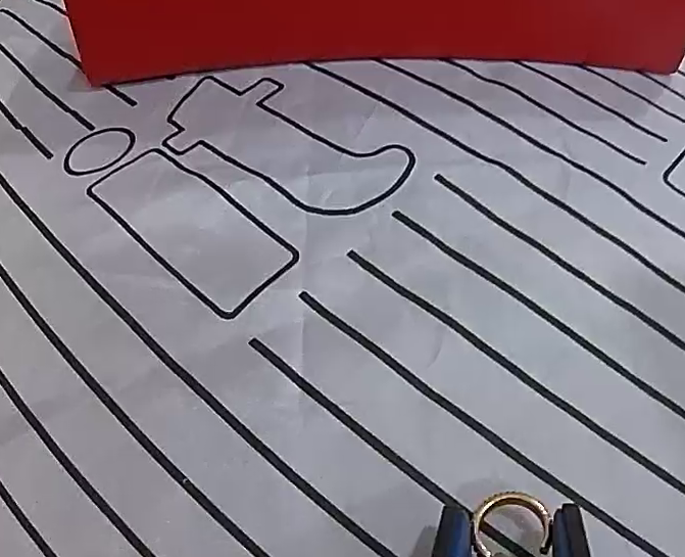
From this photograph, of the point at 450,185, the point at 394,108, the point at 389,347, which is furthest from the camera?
the point at 394,108

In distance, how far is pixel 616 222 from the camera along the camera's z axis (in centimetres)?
17.6

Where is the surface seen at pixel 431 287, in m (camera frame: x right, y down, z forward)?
(0.023, 0.002, 0.165)

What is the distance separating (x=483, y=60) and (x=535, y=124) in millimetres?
42

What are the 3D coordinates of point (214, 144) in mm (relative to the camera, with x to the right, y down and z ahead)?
(-44, -44, 204)

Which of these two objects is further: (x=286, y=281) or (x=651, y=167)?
(x=651, y=167)

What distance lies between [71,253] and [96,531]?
83 millimetres

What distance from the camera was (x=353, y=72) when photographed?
0.734 feet

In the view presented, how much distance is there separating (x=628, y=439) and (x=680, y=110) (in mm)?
142

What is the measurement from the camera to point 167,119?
21.5 cm

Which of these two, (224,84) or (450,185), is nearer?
(450,185)

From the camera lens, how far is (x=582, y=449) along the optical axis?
13.6 cm

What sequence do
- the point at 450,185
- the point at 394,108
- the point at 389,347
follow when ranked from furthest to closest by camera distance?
the point at 394,108
the point at 450,185
the point at 389,347

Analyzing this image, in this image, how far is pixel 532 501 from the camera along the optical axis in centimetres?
12.5

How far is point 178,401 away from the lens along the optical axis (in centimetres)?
15.0

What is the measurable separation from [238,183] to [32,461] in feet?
0.327

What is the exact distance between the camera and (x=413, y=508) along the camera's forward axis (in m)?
0.131

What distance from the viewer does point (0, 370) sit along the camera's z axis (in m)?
0.157

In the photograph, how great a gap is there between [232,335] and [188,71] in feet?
0.399

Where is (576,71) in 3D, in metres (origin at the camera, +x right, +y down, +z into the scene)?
(0.086, -0.083, 0.224)

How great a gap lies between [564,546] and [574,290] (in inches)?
3.30

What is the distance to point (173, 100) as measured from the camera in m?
0.222

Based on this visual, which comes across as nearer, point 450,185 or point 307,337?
point 307,337
